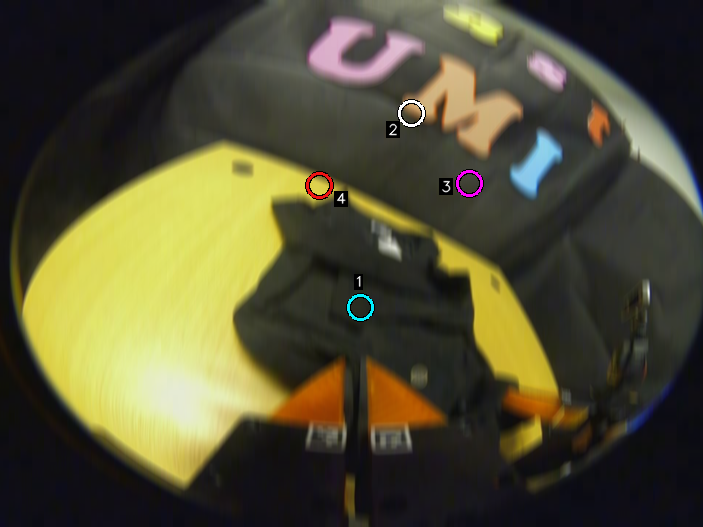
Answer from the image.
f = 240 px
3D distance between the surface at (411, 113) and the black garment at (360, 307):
23.7 inches
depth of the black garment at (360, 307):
10.1 inches
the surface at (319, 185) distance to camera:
20.8 inches
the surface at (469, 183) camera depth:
25.1 inches
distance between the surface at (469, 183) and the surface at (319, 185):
18.7 inches
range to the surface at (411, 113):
19.6 inches
